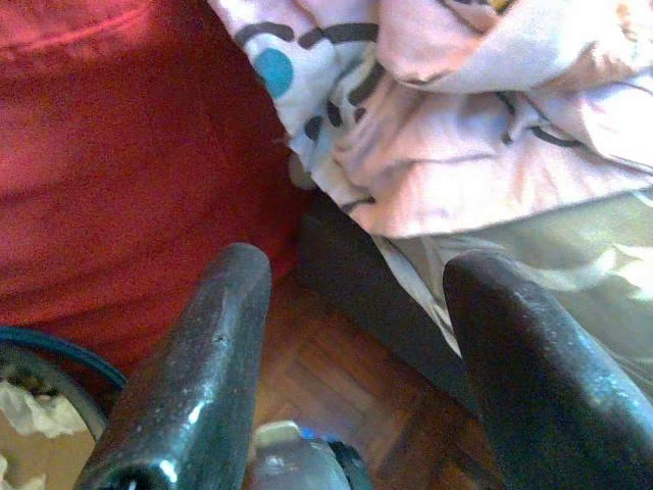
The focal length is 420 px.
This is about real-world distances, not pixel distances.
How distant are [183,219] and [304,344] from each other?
288 millimetres

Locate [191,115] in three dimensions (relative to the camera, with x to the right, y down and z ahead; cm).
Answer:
(-10.1, -9.7, 30.2)

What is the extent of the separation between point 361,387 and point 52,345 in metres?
0.379

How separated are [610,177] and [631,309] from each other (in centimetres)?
8.3

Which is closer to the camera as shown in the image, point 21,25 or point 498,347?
point 498,347

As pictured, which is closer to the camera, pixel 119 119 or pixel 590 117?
pixel 590 117

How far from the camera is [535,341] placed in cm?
6.5

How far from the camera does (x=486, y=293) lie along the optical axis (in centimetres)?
8.2

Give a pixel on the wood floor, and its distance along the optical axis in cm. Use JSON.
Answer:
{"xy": [357, 379], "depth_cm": 57.5}

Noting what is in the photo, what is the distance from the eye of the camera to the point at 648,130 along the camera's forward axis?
0.691 ft

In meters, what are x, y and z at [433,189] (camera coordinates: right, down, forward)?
(0.059, -0.032, 0.227)

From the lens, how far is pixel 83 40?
0.211 m

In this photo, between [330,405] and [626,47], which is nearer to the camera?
[626,47]

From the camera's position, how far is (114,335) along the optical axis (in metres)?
0.414

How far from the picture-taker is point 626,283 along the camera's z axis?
23.7cm

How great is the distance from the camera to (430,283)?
0.336 m

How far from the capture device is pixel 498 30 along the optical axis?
170 mm

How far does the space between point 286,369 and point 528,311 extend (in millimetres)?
535
